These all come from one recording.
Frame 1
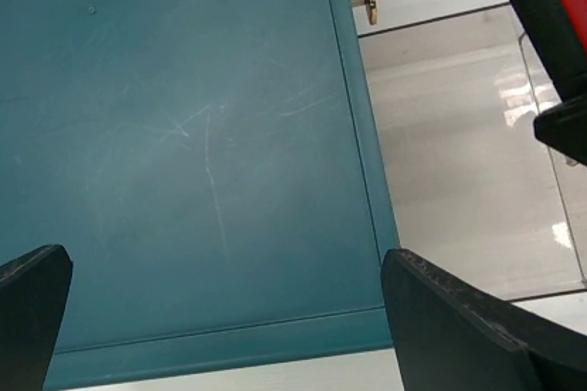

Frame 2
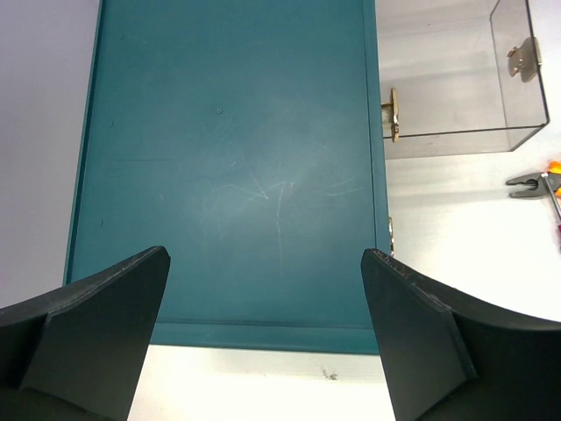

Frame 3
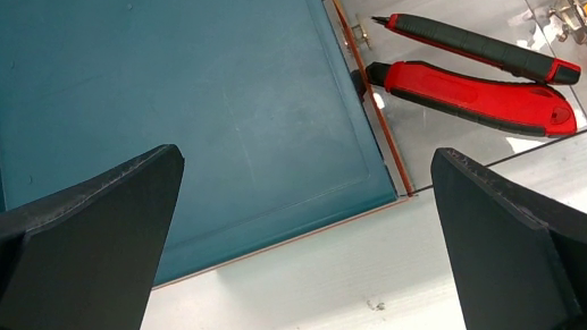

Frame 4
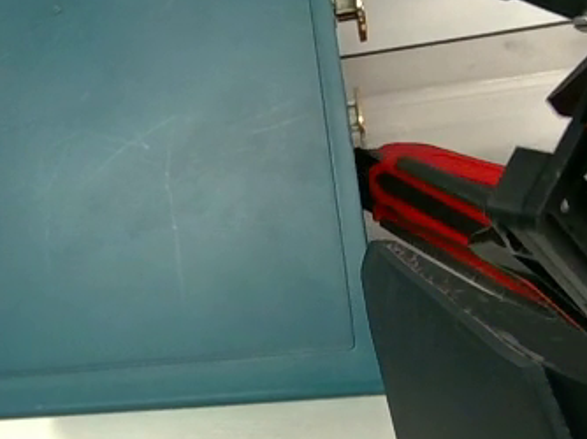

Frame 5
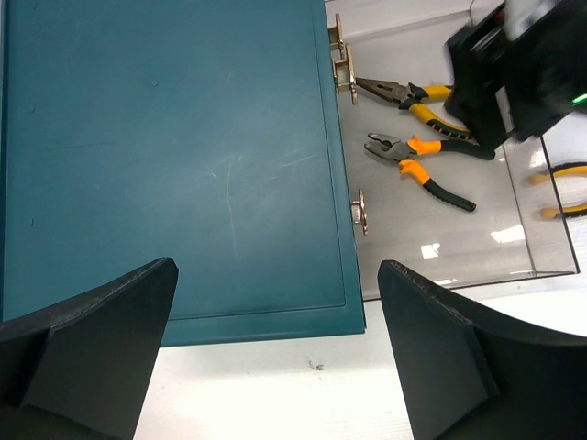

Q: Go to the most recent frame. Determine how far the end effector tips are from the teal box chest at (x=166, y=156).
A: 117 millimeters
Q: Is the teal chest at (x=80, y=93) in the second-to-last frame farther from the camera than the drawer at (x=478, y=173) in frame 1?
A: nope
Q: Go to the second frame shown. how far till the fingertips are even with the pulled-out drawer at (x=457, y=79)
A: 342 millimeters
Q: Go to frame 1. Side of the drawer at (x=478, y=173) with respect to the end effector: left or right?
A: right
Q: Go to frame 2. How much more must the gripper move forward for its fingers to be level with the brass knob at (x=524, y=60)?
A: 233 millimeters
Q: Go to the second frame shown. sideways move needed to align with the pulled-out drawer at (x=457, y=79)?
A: right: 241 millimeters
